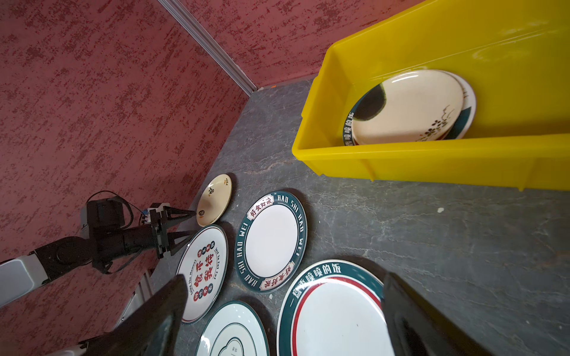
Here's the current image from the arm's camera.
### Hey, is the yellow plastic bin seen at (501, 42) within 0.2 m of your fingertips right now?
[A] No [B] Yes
A

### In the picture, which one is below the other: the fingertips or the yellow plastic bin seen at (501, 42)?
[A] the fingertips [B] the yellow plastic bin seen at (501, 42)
A

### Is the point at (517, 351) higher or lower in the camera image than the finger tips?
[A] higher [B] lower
B

